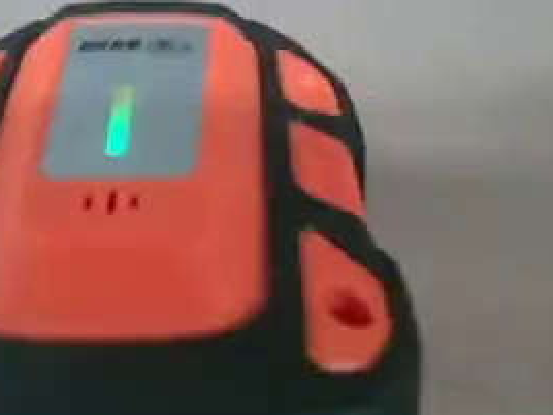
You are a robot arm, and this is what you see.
For this image, determine the depth of the surface at (x=448, y=356).
In camera coordinates, the surface at (x=448, y=356) has a depth of 25.2 centimetres.
Find the distance between the surface at (x=436, y=91) and the camera.
The depth of the surface at (x=436, y=91) is 23.7 centimetres.
The surface at (x=494, y=407) from the surface at (x=531, y=403), distance?
In the real scene, the surface at (x=494, y=407) and the surface at (x=531, y=403) are separated by 1.2 centimetres, point to point.
Distance between the surface at (x=496, y=44) and the surface at (x=446, y=162) please
Going straight from the surface at (x=496, y=44) to the surface at (x=446, y=162) covers 3.6 centimetres.
Along the viewing direction, how far away is the surface at (x=494, y=407)?
The distance from the camera to the surface at (x=494, y=407) is 25.6 centimetres.
How far is the surface at (x=436, y=91) located from the surface at (x=448, y=356)?
Taking depth into account, the surface at (x=436, y=91) and the surface at (x=448, y=356) are 8.1 centimetres apart.
I need to know: is the surface at (x=399, y=228) over 16 centimetres from the camera? (Y/N)
Y
Say whether the surface at (x=496, y=44) is located less than 11 centimetres from the camera that shot this. (Y/N)
N
